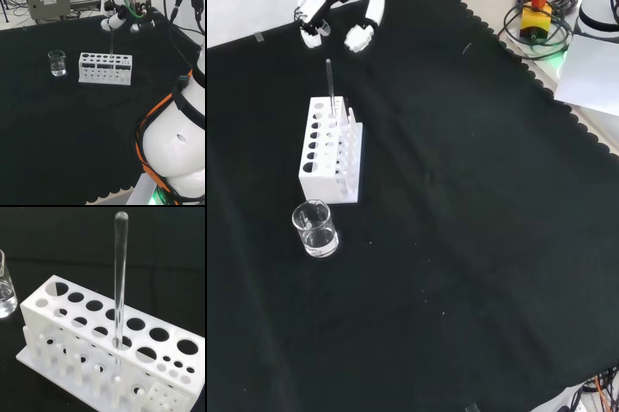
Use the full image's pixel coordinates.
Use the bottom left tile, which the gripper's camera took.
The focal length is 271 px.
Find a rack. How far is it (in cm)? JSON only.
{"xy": [82, 335], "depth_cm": 30.7}
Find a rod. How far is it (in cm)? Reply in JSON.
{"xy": [120, 287], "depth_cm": 21.4}
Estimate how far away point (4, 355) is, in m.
0.402
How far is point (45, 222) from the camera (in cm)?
65.9
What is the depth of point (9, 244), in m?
0.602
